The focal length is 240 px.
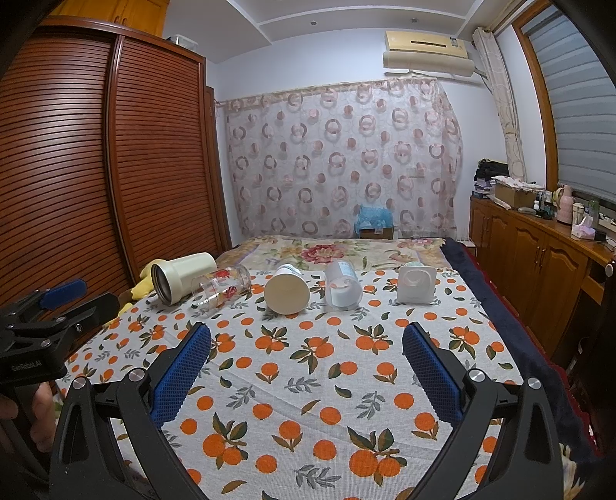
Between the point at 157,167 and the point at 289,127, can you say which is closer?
the point at 157,167

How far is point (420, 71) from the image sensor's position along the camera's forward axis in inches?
59.07

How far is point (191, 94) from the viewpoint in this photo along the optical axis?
1077 millimetres

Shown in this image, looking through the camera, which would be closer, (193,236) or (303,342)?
(303,342)

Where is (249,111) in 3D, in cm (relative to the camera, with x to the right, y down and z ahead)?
(-58.5, -151.5, 203.5)

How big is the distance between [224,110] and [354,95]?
4.467ft

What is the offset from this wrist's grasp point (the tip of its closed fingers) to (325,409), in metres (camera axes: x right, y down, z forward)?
(0.018, 0.114, 0.076)

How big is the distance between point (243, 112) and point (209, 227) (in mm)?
1452

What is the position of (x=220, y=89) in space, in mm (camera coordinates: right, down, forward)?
(-964, -1902, 2012)

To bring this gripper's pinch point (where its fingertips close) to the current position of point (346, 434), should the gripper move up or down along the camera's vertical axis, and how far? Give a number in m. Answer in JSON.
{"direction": "down", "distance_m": 0.125}

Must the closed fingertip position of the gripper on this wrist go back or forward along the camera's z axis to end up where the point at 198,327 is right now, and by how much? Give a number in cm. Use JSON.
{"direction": "back", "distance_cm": 2.8}

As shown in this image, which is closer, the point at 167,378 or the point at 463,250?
the point at 167,378

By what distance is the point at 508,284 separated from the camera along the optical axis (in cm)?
121.1

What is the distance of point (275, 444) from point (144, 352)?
26.0cm

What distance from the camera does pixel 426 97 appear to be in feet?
5.24

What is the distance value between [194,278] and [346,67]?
232.6 cm

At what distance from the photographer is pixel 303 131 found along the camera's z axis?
2.02 metres

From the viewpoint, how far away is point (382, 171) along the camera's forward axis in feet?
6.57

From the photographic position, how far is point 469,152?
167.9 cm

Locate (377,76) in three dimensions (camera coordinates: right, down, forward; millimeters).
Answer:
(656, -1715, 1658)

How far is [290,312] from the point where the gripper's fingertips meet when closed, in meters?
0.25

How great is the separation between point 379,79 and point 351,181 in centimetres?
108.5

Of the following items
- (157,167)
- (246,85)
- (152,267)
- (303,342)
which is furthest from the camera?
(246,85)

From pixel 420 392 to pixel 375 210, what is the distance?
2061 mm

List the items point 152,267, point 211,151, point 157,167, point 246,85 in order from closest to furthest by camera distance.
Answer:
point 152,267 < point 157,167 < point 211,151 < point 246,85

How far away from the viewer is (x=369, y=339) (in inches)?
11.76

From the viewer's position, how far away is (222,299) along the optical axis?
40.1 centimetres
